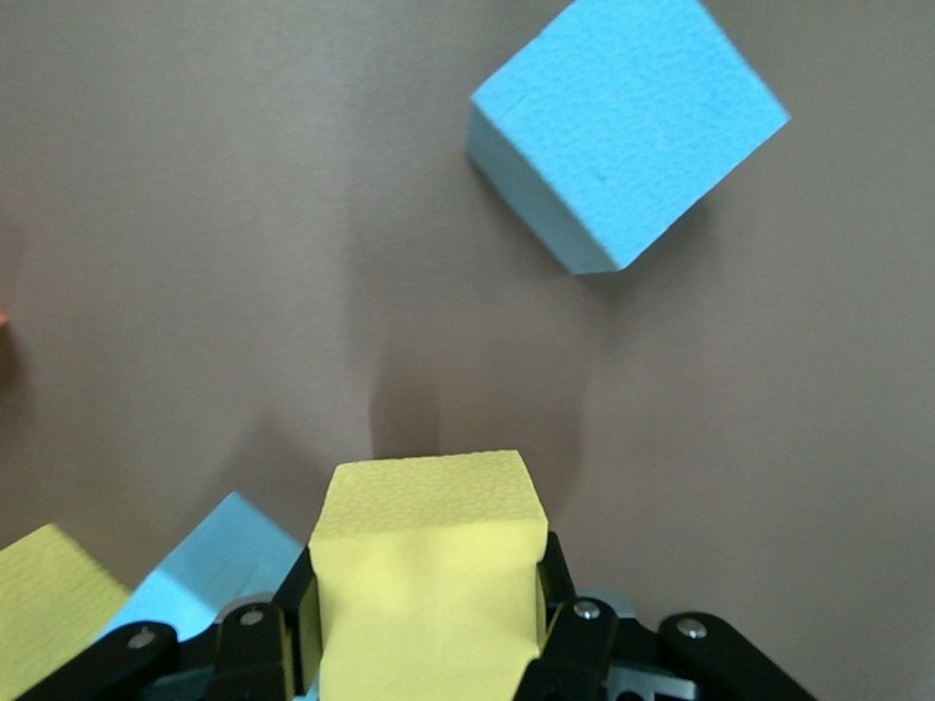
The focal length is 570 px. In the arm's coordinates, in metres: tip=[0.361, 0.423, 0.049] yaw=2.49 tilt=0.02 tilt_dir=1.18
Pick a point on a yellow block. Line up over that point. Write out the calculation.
Yellow block: pixel (430, 544)
Spot straight below the gripper: (433, 558)
Gap right in the image ≈ 0.001 m
Gap up in the image ≈ 0.021 m
Image right, in the arm's axes = (cos(yaw), sin(yaw)) = (cos(2.49), sin(2.49)) = (-0.795, 0.606)
Image up, in the arm's axes = (-sin(yaw), cos(yaw)) = (-0.606, -0.795)
Move = gap right · image right + gap up · image up = 0.001 · (-0.795, 0.606) + 0.021 · (-0.606, -0.795) = (-0.014, -0.016) m
Target = tip + move = (0.361, 0.423) + (-0.014, -0.016) = (0.347, 0.407) m
Distance to move = √((-0.014)² + (-0.016)²) = 0.021 m
Lined up already (within 0.02 m)? 0.021 ≥ 0.02, so no
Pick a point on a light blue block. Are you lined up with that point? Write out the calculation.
Light blue block: pixel (631, 105)
Spot straight below the gripper: (433, 558)
Gap right in the image ≈ 0.053 m
Gap up in the image ≈ 0.123 m
Image right, in the arm's axes = (cos(yaw), sin(yaw)) = (cos(2.49), sin(2.49)) = (-0.795, 0.606)
Image up, in the arm's axes = (-sin(yaw), cos(yaw)) = (-0.606, -0.795)
Move = gap right · image right + gap up · image up = 0.053 · (-0.795, 0.606) + 0.123 · (-0.606, -0.795) = (-0.117, -0.066) m
Target = tip + move = (0.361, 0.423) + (-0.117, -0.066) = (0.244, 0.357) m
Distance to move = √((-0.117)² + (-0.066)²) = 0.134 m
Lined up (within 0.02 m)? 0.134 ≥ 0.02, so no
